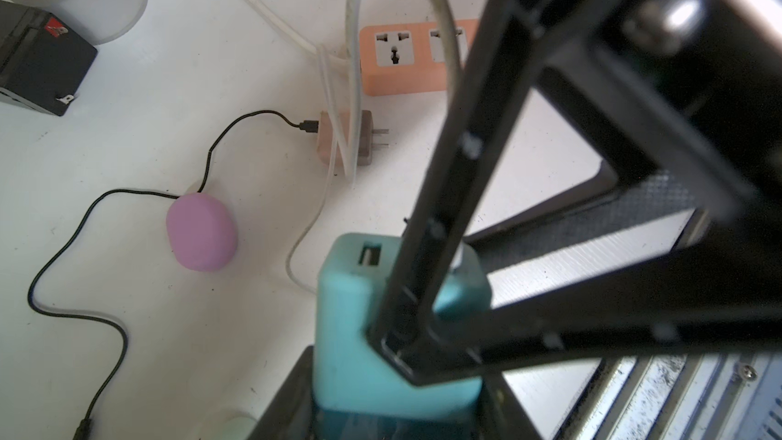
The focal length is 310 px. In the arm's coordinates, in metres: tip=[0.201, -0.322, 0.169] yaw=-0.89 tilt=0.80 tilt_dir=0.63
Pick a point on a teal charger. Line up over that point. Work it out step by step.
Teal charger: at (360, 342)
Spot straight below the gripper: (395, 360)
Error right in the image ≈ -0.010 m
Error up in the image ≈ 0.008 m
Image right, in the arm's axes = (cos(yaw), sin(yaw)) = (cos(-0.89), sin(-0.89)) = (0.629, -0.777)
Image up, in the arm's axes = (-sin(yaw), cos(yaw)) = (0.777, 0.629)
Move = error right * image right + error up * image up = -0.010 * (0.629, -0.777) + 0.008 * (0.777, 0.629) = (0.000, 0.013) m
Goal = tip + move = (0.201, -0.322) + (0.000, 0.013) = (0.201, -0.309) m
Length of the move = sqrt(0.000^2 + 0.013^2) = 0.013 m
Lined up before moving (within 0.02 m)? 0.013 < 0.02, so yes
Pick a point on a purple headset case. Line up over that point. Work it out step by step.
Purple headset case: at (201, 231)
Spot straight below the gripper: (395, 360)
Error right in the image ≈ -0.139 m
Error up in the image ≈ 0.062 m
Image right, in the arm's axes = (cos(yaw), sin(yaw)) = (cos(-0.89), sin(-0.89)) = (0.629, -0.777)
Image up, in the arm's axes = (-sin(yaw), cos(yaw)) = (0.777, 0.629)
Move = error right * image right + error up * image up = -0.139 * (0.629, -0.777) + 0.062 * (0.777, 0.629) = (-0.039, 0.147) m
Goal = tip + move = (0.201, -0.322) + (-0.039, 0.147) = (0.162, -0.175) m
Length of the move = sqrt((-0.039)^2 + 0.147^2) = 0.152 m
Lined up before moving (within 0.02 m)? 0.152 >= 0.02, so no
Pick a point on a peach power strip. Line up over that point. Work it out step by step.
Peach power strip: at (409, 60)
Spot straight below the gripper: (395, 360)
Error right in the image ≈ 0.019 m
Error up in the image ≈ 0.202 m
Image right, in the arm's axes = (cos(yaw), sin(yaw)) = (cos(-0.89), sin(-0.89)) = (0.629, -0.777)
Image up, in the arm's axes = (-sin(yaw), cos(yaw)) = (0.777, 0.629)
Move = error right * image right + error up * image up = 0.019 * (0.629, -0.777) + 0.202 * (0.777, 0.629) = (0.169, 0.112) m
Goal = tip + move = (0.201, -0.322) + (0.169, 0.112) = (0.370, -0.210) m
Length of the move = sqrt(0.169^2 + 0.112^2) = 0.203 m
Lined up before moving (within 0.02 m)? 0.203 >= 0.02, so no
